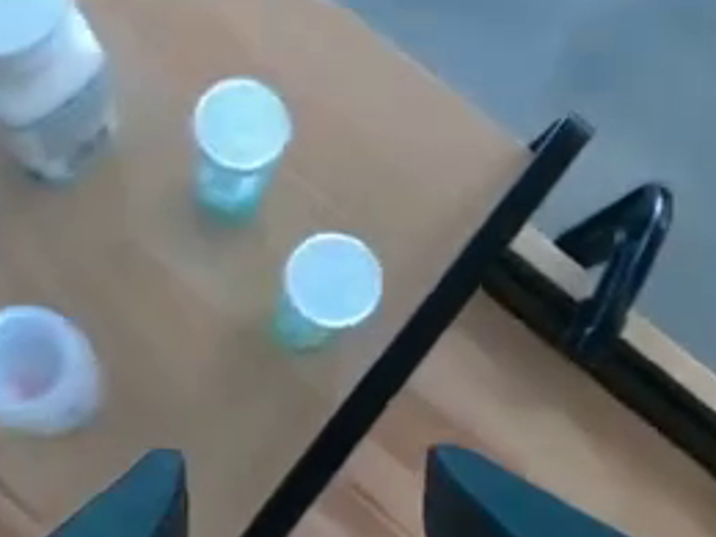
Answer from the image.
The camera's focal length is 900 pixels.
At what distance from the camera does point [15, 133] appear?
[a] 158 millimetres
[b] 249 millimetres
b
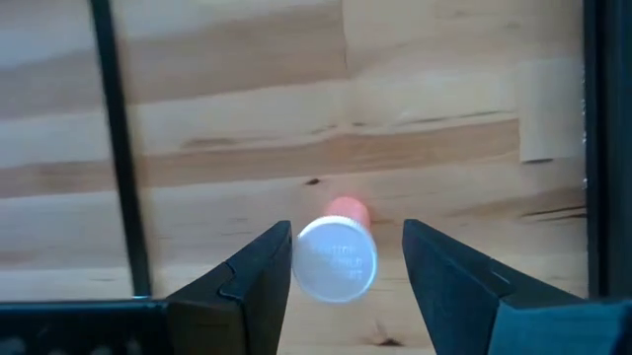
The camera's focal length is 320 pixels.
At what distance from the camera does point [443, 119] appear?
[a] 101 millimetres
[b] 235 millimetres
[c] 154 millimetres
c
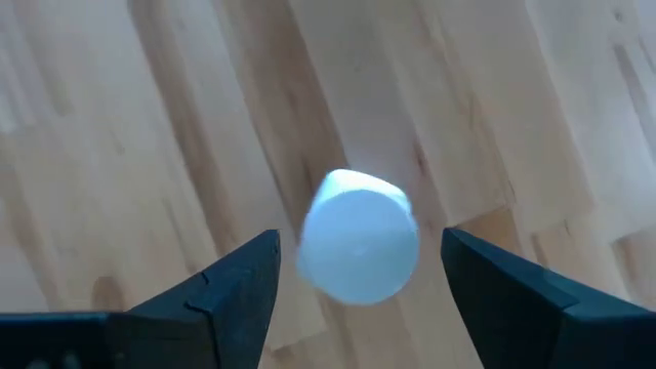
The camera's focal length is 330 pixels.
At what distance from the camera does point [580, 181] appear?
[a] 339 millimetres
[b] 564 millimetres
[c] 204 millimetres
c
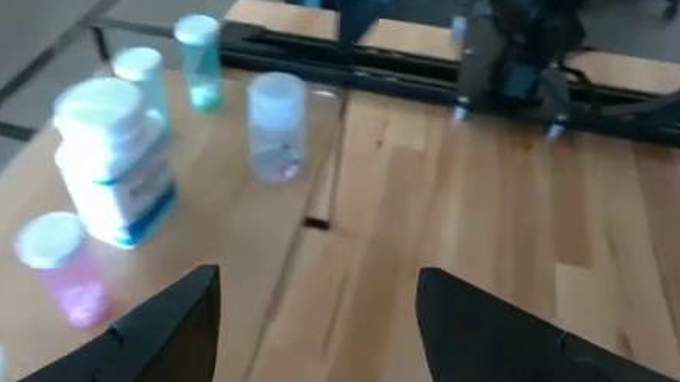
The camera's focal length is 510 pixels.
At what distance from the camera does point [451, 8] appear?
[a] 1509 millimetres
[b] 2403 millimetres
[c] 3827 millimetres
b
